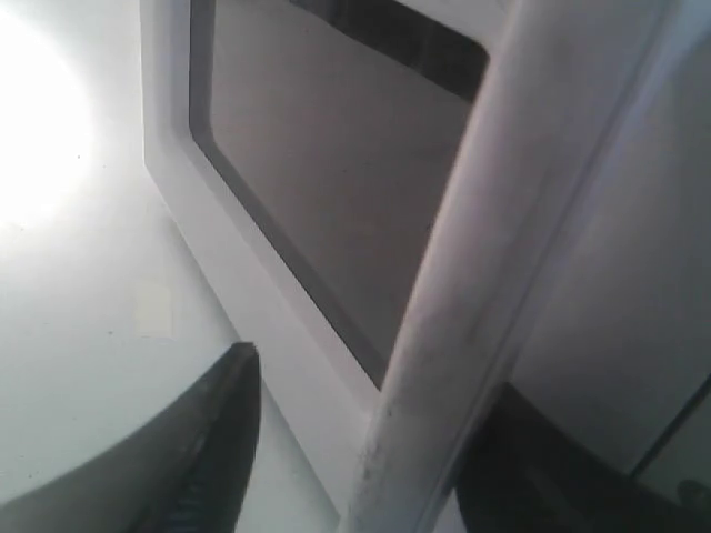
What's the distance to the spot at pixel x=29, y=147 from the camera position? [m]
0.323 metres.
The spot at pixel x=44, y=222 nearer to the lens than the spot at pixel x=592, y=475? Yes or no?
No.
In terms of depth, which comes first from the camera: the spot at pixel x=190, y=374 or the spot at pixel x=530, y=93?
The spot at pixel x=530, y=93.
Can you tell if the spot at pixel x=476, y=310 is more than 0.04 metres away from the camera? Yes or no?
Yes.
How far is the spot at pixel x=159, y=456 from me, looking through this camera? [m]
0.073 metres.
